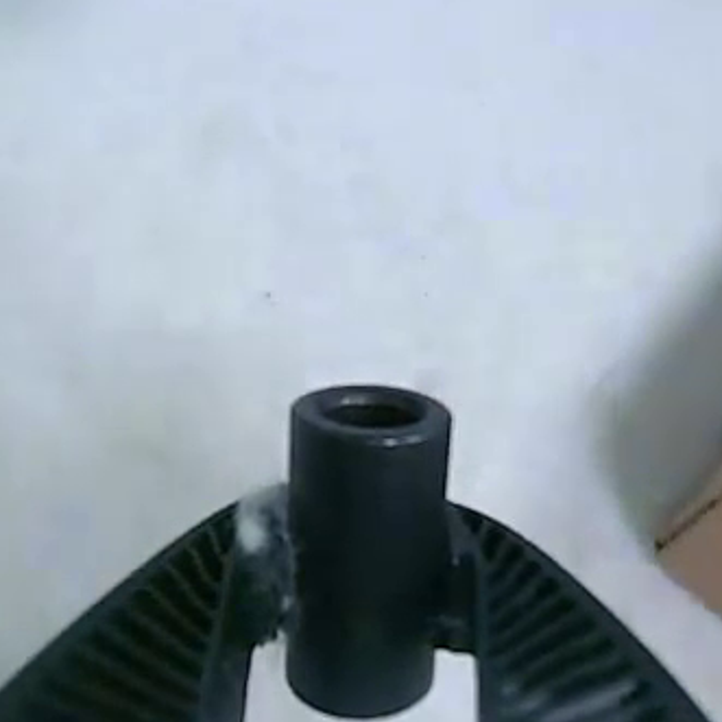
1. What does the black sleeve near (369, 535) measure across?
~2.0 cm
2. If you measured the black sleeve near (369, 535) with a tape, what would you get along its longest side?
~4.1 cm
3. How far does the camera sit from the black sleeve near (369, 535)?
~11.6 cm
